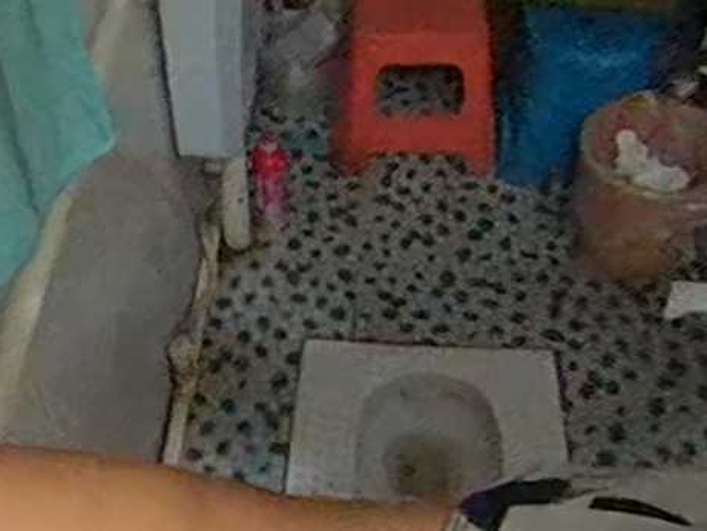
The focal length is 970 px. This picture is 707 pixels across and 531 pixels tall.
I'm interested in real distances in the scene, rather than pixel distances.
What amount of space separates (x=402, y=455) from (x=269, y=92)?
908 millimetres

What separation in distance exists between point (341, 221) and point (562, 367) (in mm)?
526

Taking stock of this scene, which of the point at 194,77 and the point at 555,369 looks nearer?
the point at 194,77

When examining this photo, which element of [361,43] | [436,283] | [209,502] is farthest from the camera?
[361,43]

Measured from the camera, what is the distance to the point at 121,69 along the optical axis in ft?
4.660

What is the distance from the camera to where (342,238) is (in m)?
1.937

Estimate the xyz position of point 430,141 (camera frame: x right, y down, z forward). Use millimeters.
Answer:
(177, -286, 2255)

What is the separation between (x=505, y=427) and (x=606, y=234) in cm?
43.3

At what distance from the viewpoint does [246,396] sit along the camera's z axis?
1.624 meters

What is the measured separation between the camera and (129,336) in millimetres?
1808

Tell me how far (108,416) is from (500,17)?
3.621ft

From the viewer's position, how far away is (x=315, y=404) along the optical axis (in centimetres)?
170.3

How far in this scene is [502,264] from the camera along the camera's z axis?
190.0 cm

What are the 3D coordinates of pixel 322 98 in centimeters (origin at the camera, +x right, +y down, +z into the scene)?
(-7.0, -37.9, 221.1)

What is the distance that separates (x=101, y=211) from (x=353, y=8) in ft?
2.426

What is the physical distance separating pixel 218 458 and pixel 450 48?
1.026 m

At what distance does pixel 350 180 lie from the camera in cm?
202.9

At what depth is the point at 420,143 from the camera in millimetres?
2255

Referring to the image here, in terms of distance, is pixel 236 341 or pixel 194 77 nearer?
pixel 194 77

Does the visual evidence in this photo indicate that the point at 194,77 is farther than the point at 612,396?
No

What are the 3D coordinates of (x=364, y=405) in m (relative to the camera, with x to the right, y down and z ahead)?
(0.019, 0.248, 1.715)

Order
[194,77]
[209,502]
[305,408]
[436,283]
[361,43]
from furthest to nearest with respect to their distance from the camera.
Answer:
[361,43] → [436,283] → [305,408] → [194,77] → [209,502]

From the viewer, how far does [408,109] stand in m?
2.218
